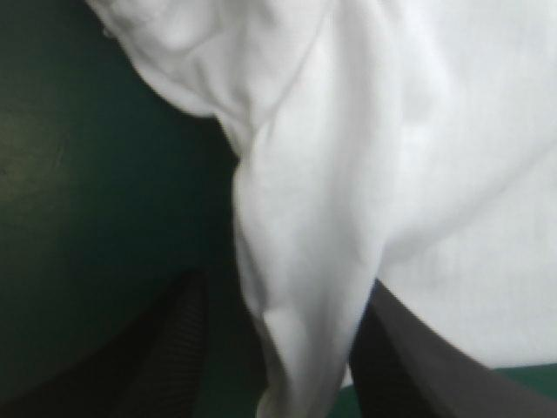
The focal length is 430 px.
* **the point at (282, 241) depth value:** 92 millimetres
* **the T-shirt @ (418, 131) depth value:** 108 millimetres
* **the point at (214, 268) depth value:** 120 millimetres
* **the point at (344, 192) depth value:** 88 millimetres
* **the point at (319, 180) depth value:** 89 millimetres
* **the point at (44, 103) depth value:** 104 millimetres
